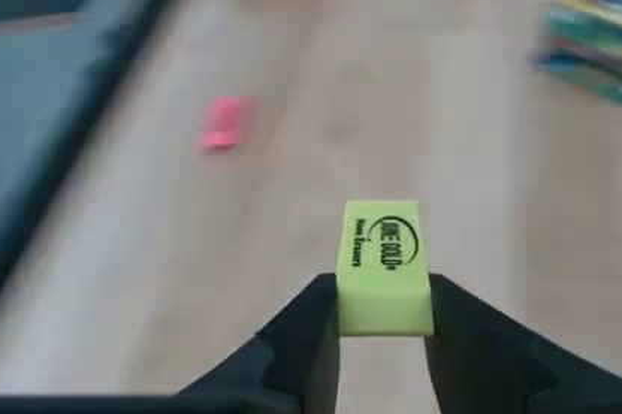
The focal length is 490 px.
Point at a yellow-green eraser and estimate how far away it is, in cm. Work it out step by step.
Location: (383, 269)
Edge pixels: (337, 268), (426, 268)
Span in pixels = 426 - 337 = 89 px
Physical span ≈ 1.9 cm
Depth = focal length × physical span / span in pixels = 490 × 1.9 / 89 = 10.5 cm
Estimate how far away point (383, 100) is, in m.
0.30
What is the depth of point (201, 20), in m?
0.42
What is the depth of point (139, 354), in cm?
25.2
